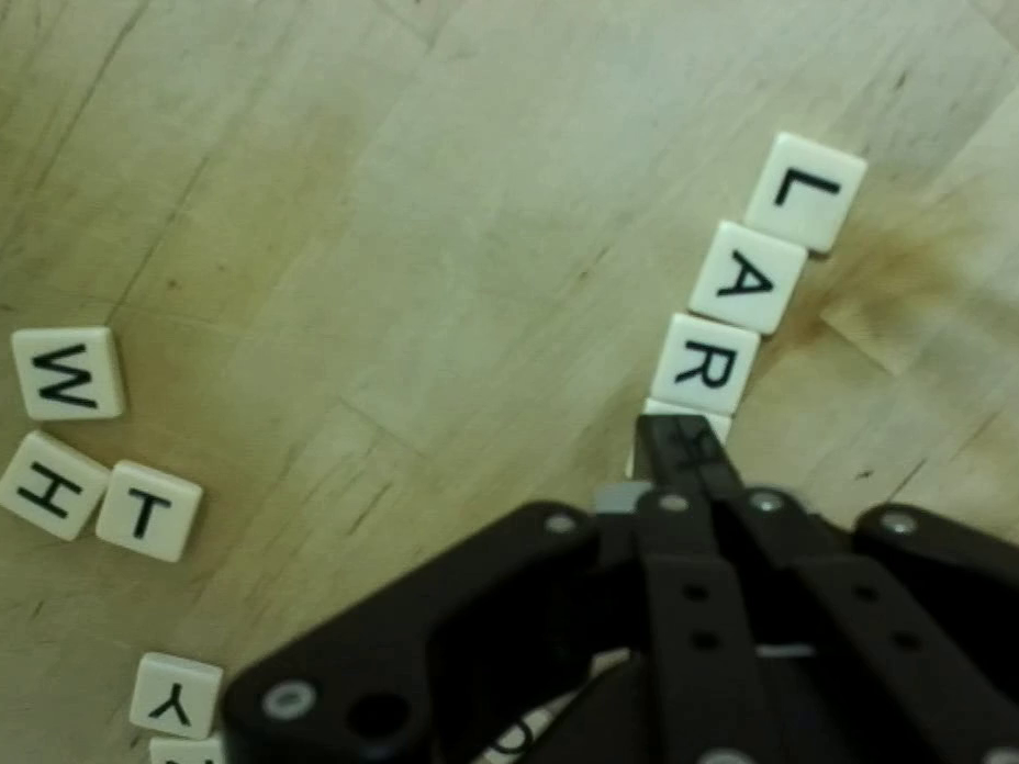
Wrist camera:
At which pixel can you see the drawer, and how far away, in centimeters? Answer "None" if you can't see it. None
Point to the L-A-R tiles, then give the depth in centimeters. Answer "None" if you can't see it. (747, 278), 16.1 cm
